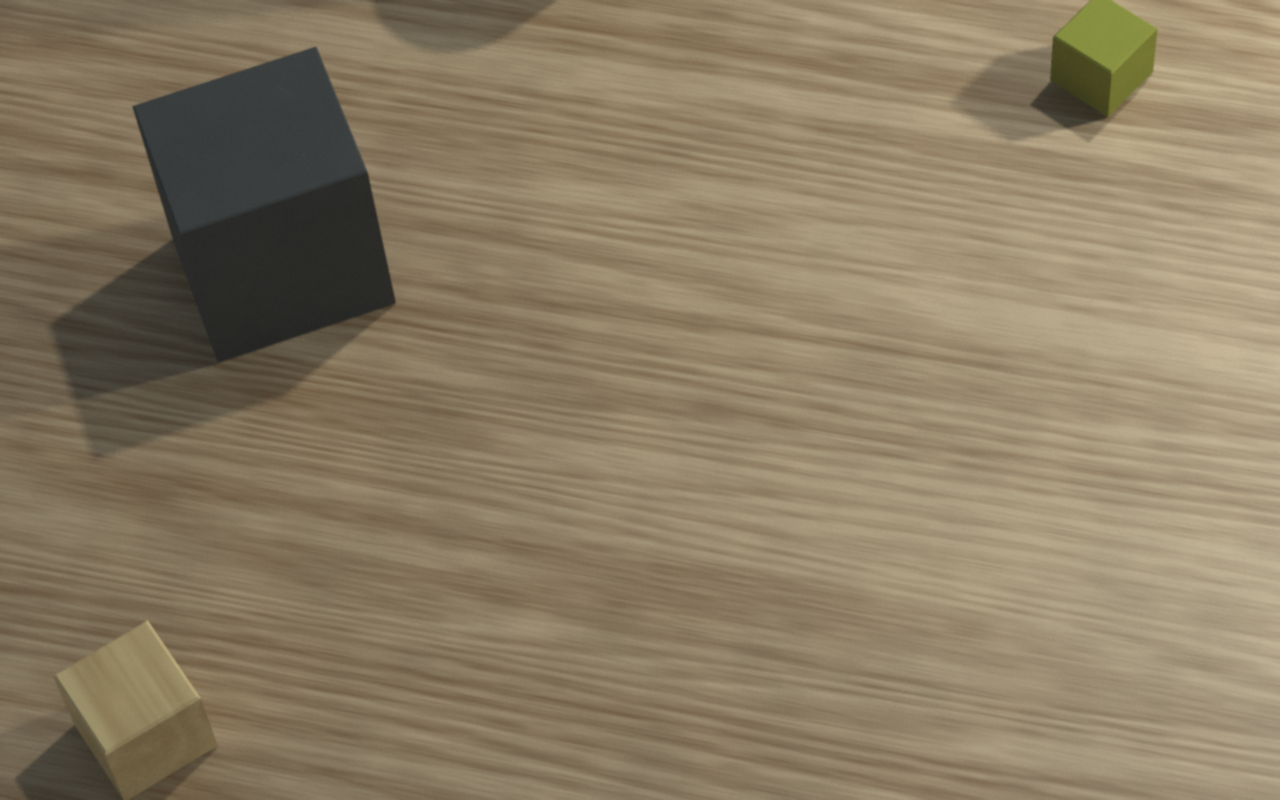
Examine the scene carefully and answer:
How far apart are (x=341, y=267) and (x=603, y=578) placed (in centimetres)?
17.6

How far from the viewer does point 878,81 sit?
154.4 cm

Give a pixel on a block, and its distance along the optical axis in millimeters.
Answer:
(136,710), 1347 millimeters

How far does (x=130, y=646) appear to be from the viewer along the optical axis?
136.2cm

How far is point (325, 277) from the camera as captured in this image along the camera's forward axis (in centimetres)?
146.2

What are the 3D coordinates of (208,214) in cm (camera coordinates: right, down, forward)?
(-17.6, -7.6, 140.7)

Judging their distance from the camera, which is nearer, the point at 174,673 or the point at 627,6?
the point at 174,673

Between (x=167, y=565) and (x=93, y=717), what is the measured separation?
0.10m

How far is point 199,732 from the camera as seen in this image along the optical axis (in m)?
1.37

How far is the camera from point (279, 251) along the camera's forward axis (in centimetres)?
143.6

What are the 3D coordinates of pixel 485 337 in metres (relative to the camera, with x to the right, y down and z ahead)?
(-0.066, -0.027, 1.483)

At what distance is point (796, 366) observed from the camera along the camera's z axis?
1465mm

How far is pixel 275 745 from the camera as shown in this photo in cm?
138.3

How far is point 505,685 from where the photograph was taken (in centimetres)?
139.1

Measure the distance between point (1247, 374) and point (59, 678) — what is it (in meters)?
0.51

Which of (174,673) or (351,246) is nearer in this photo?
(174,673)

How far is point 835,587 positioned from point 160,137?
335mm

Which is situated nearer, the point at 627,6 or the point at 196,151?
the point at 196,151
